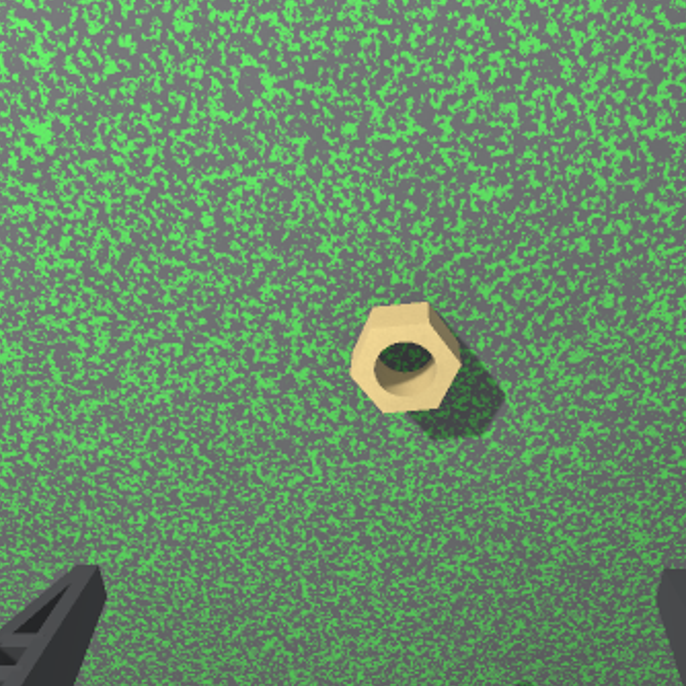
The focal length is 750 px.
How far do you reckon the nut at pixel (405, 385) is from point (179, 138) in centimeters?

approximately 8.4 centimeters

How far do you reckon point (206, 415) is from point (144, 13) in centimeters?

approximately 10.4 centimeters

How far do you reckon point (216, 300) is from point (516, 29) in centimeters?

approximately 9.9 centimeters

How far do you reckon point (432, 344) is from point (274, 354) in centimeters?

approximately 4.7 centimeters

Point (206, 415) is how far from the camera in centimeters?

approximately 22.4 centimeters

